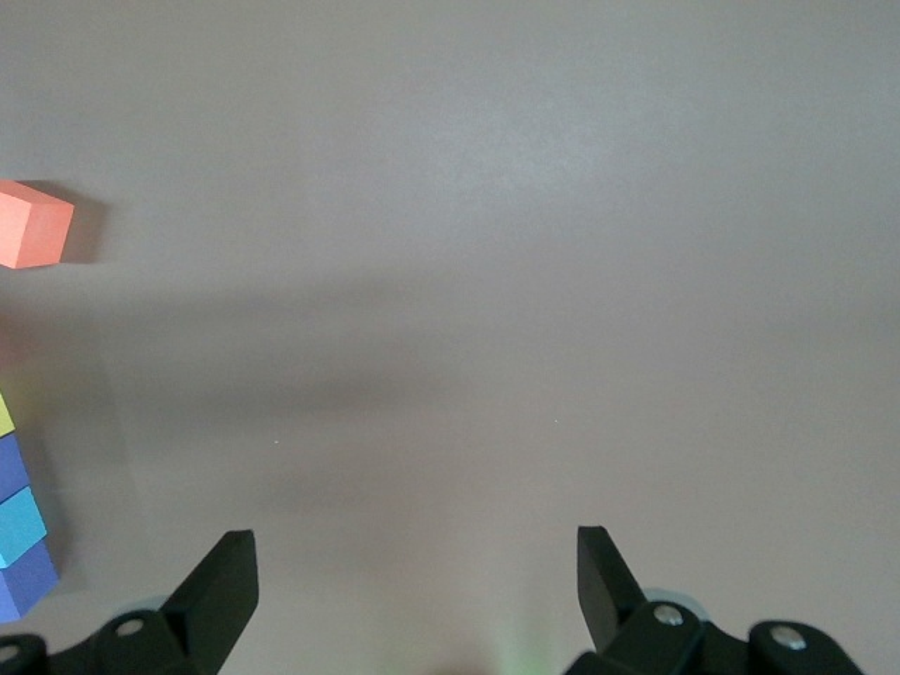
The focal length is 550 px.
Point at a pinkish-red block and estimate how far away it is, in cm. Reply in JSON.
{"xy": [35, 218], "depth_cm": 48.1}
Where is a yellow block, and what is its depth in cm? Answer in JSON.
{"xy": [7, 428], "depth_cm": 57.0}
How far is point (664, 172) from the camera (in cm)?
54.3
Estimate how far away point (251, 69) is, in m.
0.508
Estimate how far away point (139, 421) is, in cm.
58.0
